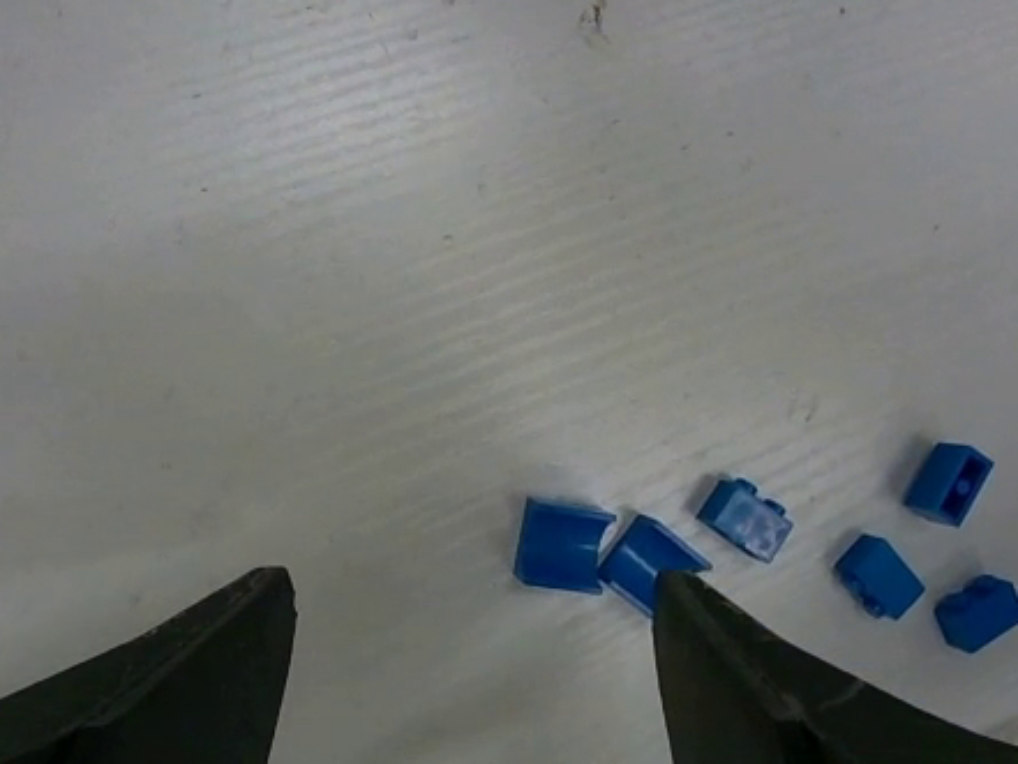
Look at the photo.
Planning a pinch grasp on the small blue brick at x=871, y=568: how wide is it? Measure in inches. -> Roughly 0.5 in
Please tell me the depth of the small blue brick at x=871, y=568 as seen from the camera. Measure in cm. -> Roughly 18.9 cm
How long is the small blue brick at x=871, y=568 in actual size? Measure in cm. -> Roughly 1.8 cm
